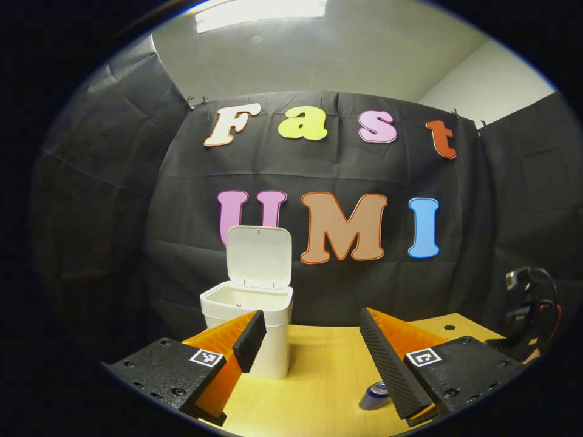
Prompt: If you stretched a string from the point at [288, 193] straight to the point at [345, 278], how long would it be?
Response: 0.433 m

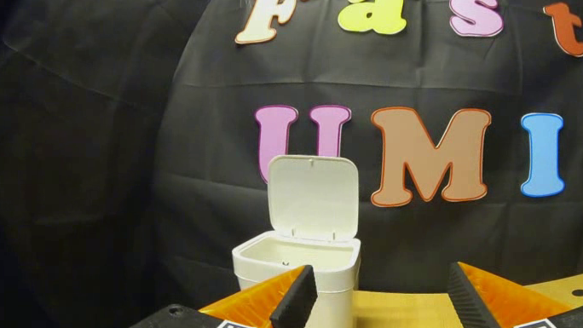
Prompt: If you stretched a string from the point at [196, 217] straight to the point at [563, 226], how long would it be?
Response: 1.191 m

